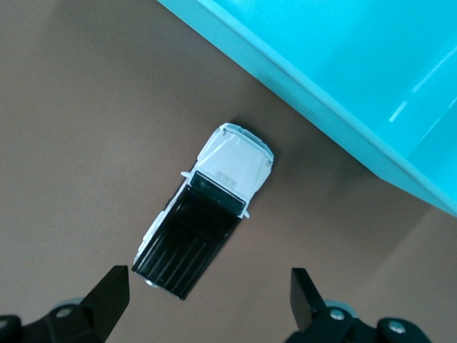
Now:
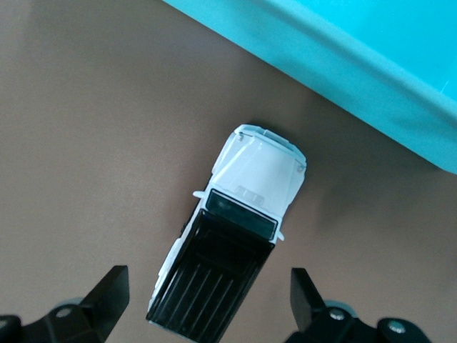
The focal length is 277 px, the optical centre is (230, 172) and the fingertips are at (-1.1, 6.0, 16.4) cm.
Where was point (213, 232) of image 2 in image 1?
[194, 204]
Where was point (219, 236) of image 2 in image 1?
[199, 208]
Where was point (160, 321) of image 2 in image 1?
[143, 273]
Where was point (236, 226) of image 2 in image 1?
[213, 201]
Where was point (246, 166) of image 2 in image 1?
[225, 156]
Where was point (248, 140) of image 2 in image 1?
[229, 136]
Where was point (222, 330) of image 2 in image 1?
[193, 283]
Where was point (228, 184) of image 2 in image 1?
[209, 168]
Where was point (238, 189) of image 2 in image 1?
[217, 173]
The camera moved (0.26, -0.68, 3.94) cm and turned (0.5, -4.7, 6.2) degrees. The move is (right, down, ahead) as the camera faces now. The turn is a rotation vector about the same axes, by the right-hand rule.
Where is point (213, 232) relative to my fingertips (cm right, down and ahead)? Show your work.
In image 1: (194, 204)
Lens distortion: small
Corrected for the turn = (194, 204) rotated by (-0.5, 4.7, -6.2) degrees = (221, 209)
Disparity in y = 209 − 232 = -23 px
Pixels from centre = 209 − 172 = 37 px
Depth = (focal length × move down − pixels from centre × move ahead) ÷ disparity = (277 × (-0.68) − 37 × 3.94) ÷ (-23) = (-188.36 − 145.78) ÷ (-23) = -334.14 ÷ (-23) = 14.5 cm
Right of the camera = (x − centre x) × depth ÷ focal length = (213 − 230) × 14.5 ÷ 277 = -0.9 cm
Down from the camera = (y − centre y) × depth ÷ focal length = (232 − 172) × 14.5 ÷ 277 = 3.1 cm
From the fingertips = (right, down, depth) − fingertips = (-0.9, 3.1, 14.5) − (-1.1, 6.0, 16.4) = (0.2, -2.9, -1.9) cm
Between the fingers? no
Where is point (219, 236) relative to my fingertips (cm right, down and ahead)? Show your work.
In image 1: (199, 208)
Lens distortion: small
Corrected for the turn = (199, 208) rotated by (-0.5, 4.7, -6.2) degrees = (226, 212)
Disparity in y = 212 − 236 = -24 px
Pixels from centre = 212 − 172 = 40 px
Depth = (focal length × move down − pixels from centre × move ahead) ÷ disparity = (277 × (-0.68) − 40 × 3.94) ÷ (-24) = (-188.36 − 157.6) ÷ (-24) = -345.96 ÷ (-24) = 14.4 cm
Right of the camera = (x − centre x) × depth ÷ focal length = (219 − 230) × 14.4 ÷ 277 = -0.6 cm
Down from the camera = (y − centre y) × depth ÷ focal length = (236 − 172) × 14.4 ÷ 277 = 3.3 cm
From the fingertips = (right, down, depth) − fingertips = (-0.6, 3.3, 14.4) − (-1.1, 6.0, 16.4) = (0.5, -2.7, -2.0) cm
Between the fingers? no
